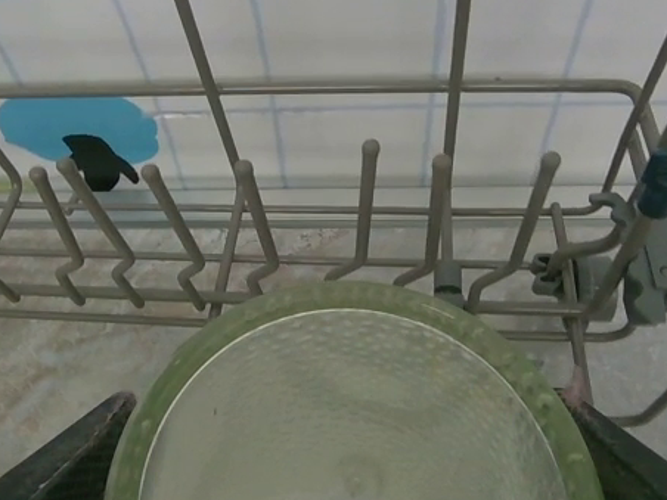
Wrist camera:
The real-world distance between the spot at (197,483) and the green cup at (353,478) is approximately 25 mm.
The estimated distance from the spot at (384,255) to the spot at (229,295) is 76 mm.
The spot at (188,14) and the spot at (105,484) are 206 mm apart.
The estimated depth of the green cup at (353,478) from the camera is 96 mm.
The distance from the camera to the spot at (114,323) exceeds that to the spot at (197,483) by 180 mm.
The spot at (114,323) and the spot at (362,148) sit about 144 mm from each other.
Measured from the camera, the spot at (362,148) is 280 mm away.
